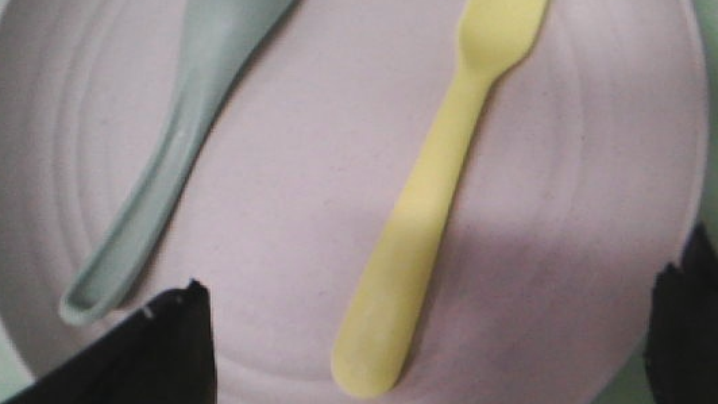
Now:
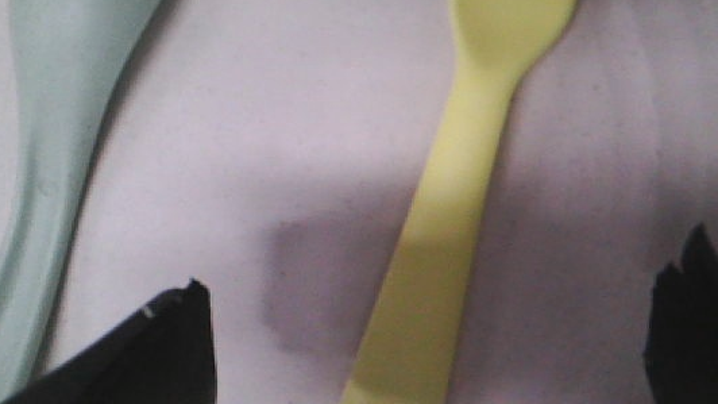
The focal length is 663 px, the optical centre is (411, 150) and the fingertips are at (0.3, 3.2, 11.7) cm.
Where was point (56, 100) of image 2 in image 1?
[202, 73]
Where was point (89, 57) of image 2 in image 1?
[229, 47]
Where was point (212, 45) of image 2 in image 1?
[304, 51]
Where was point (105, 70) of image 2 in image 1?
[236, 57]
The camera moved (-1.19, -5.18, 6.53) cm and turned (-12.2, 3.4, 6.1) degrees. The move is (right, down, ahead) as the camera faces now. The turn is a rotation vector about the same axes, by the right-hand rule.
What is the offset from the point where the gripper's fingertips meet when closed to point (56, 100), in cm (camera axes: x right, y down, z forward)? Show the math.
In image 1: (202, 73)
Lens distortion: small
With the camera's turn undone = (202, 73) rotated by (12.2, -3.4, -6.1) degrees = (132, -52)
Shift in y = -52 − 100 = -152 px
Pixels from centre = -52 − 150 = -202 px
Depth = (focal length × move down − pixels from centre × move ahead) ÷ shift = (663 × (-5.18) − (-202) × 6.53) ÷ (-152) = (-3434.34 − (-1319.06)) ÷ (-152) = -2115.28 ÷ (-152) = 13.9 cm
Right of the camera = (x − centre x) × depth ÷ focal length = (56 − 411) × 13.9 ÷ 663 = -7.4 cm
Down from the camera = (y − centre y) × depth ÷ focal length = (100 − 150) × 13.9 ÷ 663 = -1.0 cm
Offset = (right, down, depth) − fingertips = (-7.4, -1.0, 13.9) − (0.3, 3.2, 11.7) = (-7.7, -4.2, 2.2) cm
Between the fingers? no
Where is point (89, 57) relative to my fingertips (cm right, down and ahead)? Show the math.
In image 1: (229, 47)
Lens distortion: small
With the camera's turn undone = (229, 47) rotated by (12.2, -3.4, -6.1) degrees = (156, -84)
Shift in y = -84 − 57 = -141 px
Pixels from centre = -84 − 150 = -234 px
Depth = (focal length × move down − pixels from centre × move ahead) ÷ shift = (663 × (-5.18) − (-234) × 6.53) ÷ (-141) = (-3434.34 − (-1528.02)) ÷ (-141) = -1906.32 ÷ (-141) = 13.5 cm
Right of the camera = (x − centre x) × depth ÷ focal length = (89 − 411) × 13.5 ÷ 663 = -6.6 cm
Down from the camera = (y − centre y) × depth ÷ focal length = (57 − 150) × 13.5 ÷ 663 = -1.9 cm
Offset = (right, down, depth) − fingertips = (-6.6, -1.9, 13.5) − (0.3, 3.2, 11.7) = (-6.9, -5.1, 1.8) cm
Between the fingers? no
